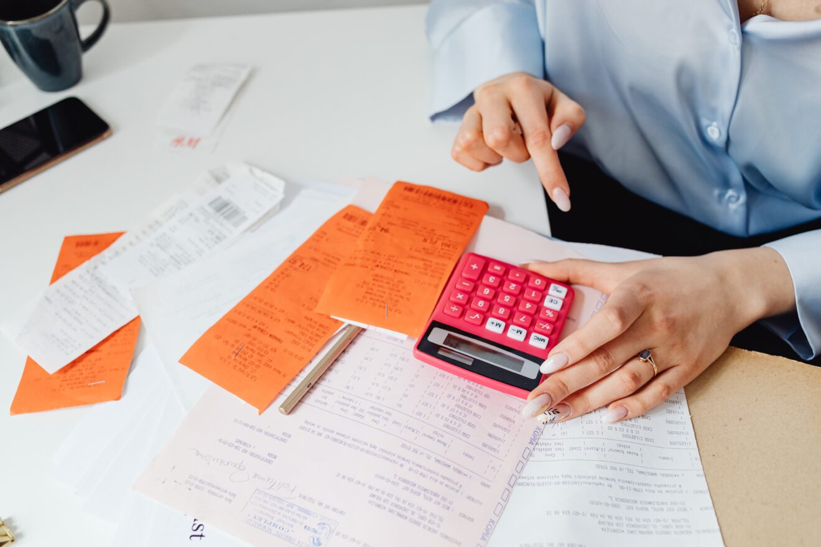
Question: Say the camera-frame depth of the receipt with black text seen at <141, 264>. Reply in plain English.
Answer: The estimated depth of the receipt with black text seen at <141, 264> from the camera is 51.2 cm.

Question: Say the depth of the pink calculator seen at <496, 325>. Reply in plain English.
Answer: The estimated depth of the pink calculator seen at <496, 325> from the camera is 44.7 cm.

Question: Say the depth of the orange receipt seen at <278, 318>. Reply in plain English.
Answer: The estimated depth of the orange receipt seen at <278, 318> from the camera is 46.4 cm.

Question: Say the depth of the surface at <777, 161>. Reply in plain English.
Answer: The estimated depth of the surface at <777, 161> from the camera is 54.1 cm.

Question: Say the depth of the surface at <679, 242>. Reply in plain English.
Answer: The estimated depth of the surface at <679, 242> from the camera is 62.9 cm.

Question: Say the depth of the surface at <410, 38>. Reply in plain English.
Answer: The estimated depth of the surface at <410, 38> from the camera is 67.0 cm.

